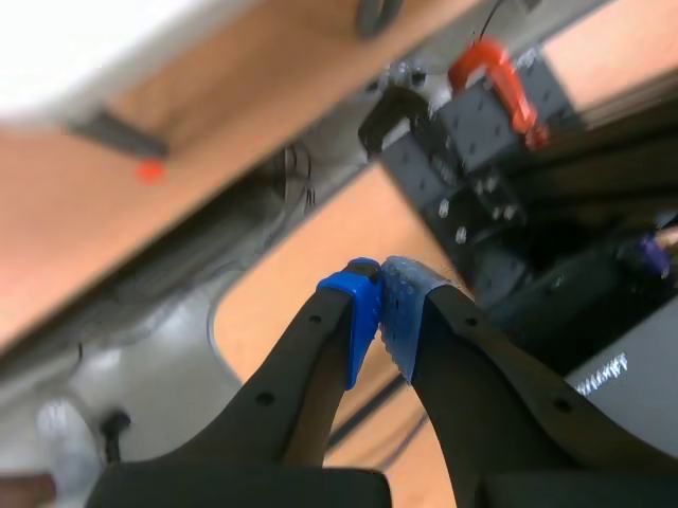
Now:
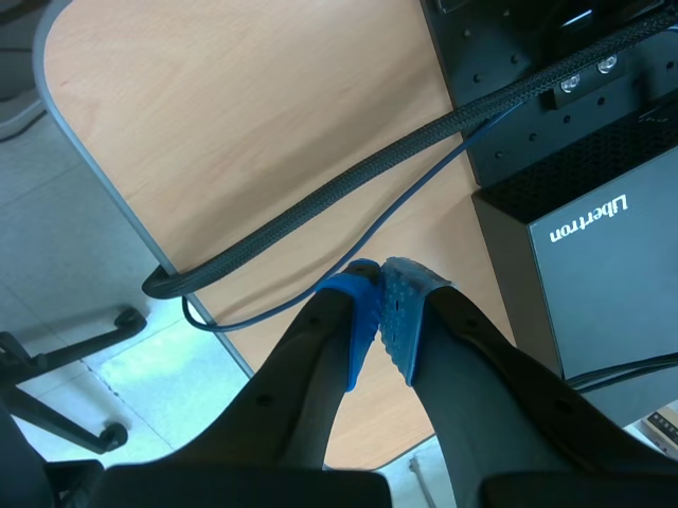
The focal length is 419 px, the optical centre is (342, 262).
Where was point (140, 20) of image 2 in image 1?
[268, 291]
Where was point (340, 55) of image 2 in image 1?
hidden
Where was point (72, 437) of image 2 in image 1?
out of view
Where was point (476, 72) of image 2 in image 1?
[488, 280]
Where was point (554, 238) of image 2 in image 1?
hidden
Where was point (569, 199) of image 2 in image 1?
[577, 366]
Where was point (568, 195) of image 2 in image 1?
[576, 362]
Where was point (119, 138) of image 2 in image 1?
[256, 361]
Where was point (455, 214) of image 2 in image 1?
hidden
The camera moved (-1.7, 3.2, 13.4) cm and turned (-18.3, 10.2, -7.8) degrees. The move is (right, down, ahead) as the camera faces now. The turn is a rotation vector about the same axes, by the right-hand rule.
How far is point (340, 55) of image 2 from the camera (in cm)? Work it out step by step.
Match in image 1: hidden, so can't triangulate
Estimated depth ≈ 27.9 cm
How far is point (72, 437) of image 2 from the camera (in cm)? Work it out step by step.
Match in image 1: out of view, so can't triangulate
Estimated depth ≈ 111.3 cm
